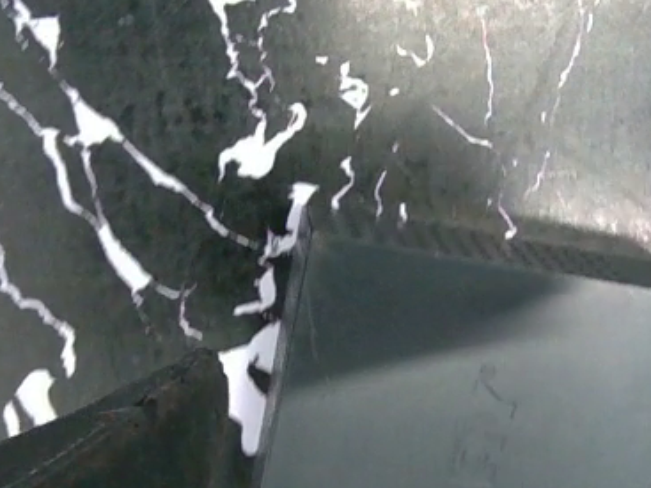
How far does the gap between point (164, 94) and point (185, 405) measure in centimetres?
7.3

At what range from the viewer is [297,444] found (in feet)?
0.567

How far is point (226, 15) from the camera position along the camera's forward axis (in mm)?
170

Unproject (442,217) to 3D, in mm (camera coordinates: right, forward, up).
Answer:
(29, 187, 6)

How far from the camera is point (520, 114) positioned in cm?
18.0

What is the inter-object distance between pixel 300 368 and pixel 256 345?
29mm

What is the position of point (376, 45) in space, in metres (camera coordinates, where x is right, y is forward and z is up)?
(0.012, 0.173, 0.044)

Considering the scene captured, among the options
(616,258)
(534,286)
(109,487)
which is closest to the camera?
(109,487)

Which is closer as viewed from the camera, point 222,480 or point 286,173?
point 286,173

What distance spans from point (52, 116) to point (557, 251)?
0.118 meters

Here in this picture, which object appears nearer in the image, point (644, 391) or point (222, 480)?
point (644, 391)

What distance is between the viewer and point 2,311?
0.187 meters

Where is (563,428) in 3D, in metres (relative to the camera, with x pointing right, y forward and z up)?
(0.057, 0.177, -0.045)

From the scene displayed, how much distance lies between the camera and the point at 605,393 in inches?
6.92

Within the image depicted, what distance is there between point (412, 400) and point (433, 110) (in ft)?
0.219

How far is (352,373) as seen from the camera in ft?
0.552

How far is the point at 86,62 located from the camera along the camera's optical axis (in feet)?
0.562

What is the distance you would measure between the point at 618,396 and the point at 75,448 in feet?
0.418

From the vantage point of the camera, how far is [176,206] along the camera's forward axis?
18.2 cm

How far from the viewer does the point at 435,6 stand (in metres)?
0.171

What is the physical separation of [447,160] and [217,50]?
5.7cm

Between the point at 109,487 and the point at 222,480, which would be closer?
the point at 109,487

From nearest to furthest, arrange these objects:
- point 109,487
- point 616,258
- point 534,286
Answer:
point 109,487 < point 534,286 < point 616,258
